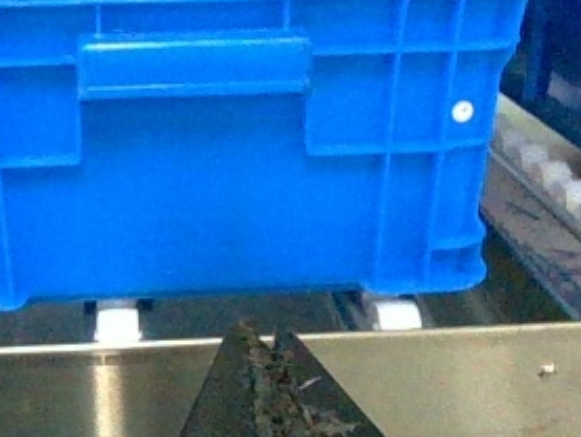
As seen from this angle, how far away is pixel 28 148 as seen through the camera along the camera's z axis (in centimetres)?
38.5

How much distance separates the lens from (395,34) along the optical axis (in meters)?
0.383

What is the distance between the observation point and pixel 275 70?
36.3cm

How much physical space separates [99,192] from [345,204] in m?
0.124

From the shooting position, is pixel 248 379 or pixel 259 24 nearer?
pixel 248 379

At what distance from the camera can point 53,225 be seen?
16.13 inches

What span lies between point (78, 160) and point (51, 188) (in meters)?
0.021

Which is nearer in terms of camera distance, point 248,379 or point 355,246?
point 248,379

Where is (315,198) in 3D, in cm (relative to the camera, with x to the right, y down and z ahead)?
(1.1, -1.0, 43.1)

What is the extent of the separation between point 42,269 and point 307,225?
5.43 inches

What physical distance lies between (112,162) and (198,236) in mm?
60

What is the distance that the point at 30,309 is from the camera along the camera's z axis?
459 millimetres

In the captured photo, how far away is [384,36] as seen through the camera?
383 millimetres

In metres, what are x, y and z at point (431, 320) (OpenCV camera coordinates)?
(0.074, 0.055, 0.472)

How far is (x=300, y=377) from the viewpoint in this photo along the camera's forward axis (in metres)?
0.086

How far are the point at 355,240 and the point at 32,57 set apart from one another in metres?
0.189

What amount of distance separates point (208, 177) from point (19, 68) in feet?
0.347

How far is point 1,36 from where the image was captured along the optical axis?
34.9cm

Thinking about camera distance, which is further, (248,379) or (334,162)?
(334,162)

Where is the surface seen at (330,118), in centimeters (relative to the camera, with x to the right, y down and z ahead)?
(1.7, -4.7, 40.3)

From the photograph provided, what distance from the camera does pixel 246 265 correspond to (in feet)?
1.449
